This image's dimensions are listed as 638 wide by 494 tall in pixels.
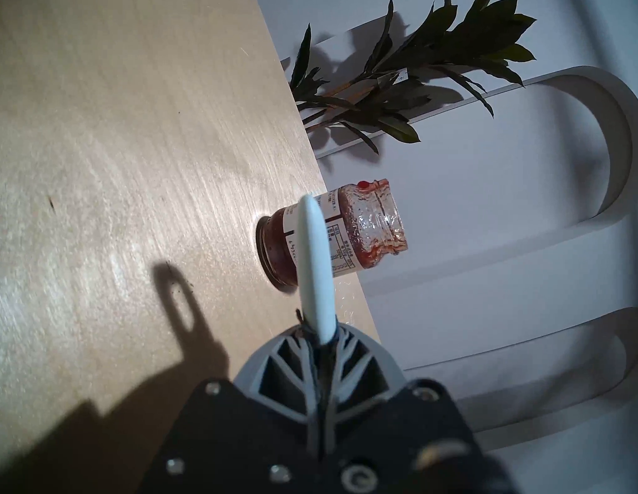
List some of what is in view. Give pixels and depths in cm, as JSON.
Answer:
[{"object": "jar", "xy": [364, 234], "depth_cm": 18.3}]

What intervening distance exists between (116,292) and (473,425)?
8.193ft

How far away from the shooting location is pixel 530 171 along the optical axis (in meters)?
1.49

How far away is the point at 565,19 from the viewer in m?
1.08

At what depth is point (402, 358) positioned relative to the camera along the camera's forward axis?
170.7 centimetres

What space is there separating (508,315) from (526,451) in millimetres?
1073

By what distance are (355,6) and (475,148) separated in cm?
98.3

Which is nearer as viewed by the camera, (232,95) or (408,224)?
(232,95)

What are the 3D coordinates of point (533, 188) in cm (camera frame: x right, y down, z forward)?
(115.2, -31.2, 150.6)

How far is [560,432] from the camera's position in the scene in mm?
1625

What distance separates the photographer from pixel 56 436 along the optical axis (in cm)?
6.5

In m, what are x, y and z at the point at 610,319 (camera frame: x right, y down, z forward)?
(1.831, 0.464, 1.580)

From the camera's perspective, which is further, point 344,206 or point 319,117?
point 319,117

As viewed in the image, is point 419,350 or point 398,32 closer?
point 398,32

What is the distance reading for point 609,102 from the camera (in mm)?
1289

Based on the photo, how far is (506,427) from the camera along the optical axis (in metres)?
1.86

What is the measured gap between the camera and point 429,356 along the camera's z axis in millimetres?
1668

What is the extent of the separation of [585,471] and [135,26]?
3134mm
